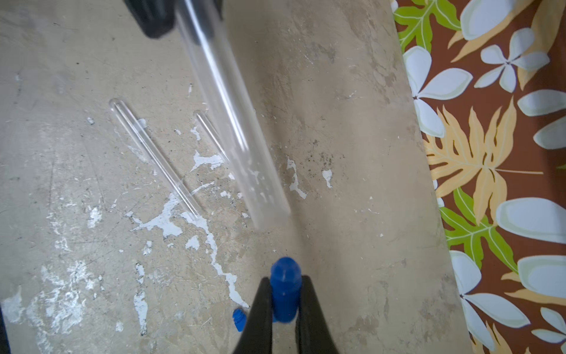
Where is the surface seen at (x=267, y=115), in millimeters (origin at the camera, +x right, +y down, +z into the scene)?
(-22, -87, 303)

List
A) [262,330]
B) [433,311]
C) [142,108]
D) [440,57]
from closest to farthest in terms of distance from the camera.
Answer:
[262,330], [142,108], [433,311], [440,57]

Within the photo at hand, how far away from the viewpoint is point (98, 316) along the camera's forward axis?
194 mm

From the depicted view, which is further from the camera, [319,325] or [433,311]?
[433,311]

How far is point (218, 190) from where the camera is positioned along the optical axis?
25.8 centimetres

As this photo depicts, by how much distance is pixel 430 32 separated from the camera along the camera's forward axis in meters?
0.474

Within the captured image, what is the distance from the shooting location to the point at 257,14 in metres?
0.315

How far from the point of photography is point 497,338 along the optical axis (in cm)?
47.2

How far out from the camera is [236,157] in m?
0.270

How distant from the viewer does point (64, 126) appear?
0.198 m

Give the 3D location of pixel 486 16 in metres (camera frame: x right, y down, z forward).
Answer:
(0.406, -0.295, 0.392)

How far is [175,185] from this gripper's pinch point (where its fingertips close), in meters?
0.194

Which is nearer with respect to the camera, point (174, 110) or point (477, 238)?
point (174, 110)

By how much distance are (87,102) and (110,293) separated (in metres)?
0.186

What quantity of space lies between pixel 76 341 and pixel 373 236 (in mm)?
414

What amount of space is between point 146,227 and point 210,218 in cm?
6.7

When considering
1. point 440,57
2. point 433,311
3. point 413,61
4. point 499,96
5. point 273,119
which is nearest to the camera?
point 273,119

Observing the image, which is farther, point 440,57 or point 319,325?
point 440,57

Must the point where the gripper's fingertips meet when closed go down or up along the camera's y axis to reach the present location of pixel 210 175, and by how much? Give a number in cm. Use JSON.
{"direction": "up", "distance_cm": 5.1}

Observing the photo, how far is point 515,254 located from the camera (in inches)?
16.50

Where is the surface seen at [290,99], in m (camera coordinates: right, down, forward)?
(0.014, -0.117, 0.325)

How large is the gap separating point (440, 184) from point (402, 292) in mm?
285

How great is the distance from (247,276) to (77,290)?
0.554 feet

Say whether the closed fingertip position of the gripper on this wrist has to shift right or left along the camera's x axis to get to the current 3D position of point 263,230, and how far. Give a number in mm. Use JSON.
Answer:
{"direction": "left", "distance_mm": 26}

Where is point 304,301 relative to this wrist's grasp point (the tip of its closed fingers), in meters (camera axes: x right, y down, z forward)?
(0.008, -0.006, -0.019)

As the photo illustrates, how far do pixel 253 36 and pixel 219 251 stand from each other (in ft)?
0.978

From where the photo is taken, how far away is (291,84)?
32.9 centimetres
